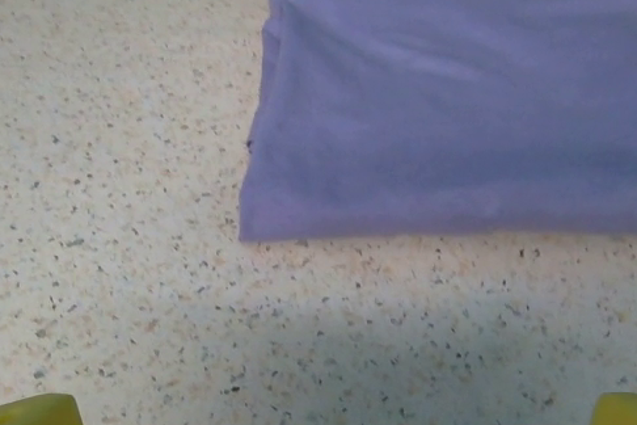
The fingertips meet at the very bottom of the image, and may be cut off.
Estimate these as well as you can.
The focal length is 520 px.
**From the fingertips, how would one move along the gripper's axes to arrive at the purple cloth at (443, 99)?**
right by 5.7 centimeters, up by 1.6 centimeters, forward by 19.5 centimeters

